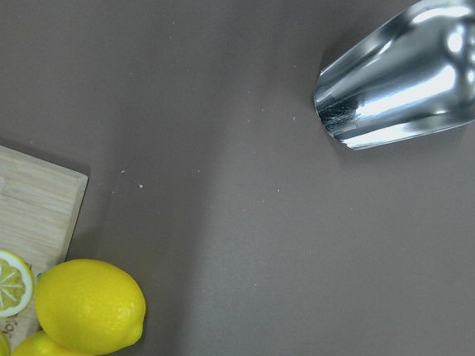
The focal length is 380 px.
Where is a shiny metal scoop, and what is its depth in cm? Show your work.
Position in the image: (439, 65)
Endpoints: (395, 17), (460, 124)
Apparent size = sqrt((460 - 395)^2 + (124 - 17)^2) = 125 px
Actual size: about 9.6 cm
Depth = focal length * actual size / apparent size = 380 * 9.6 / 125 = 29.2 cm
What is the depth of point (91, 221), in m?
0.333
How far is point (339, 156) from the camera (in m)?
0.326
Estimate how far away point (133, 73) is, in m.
0.318
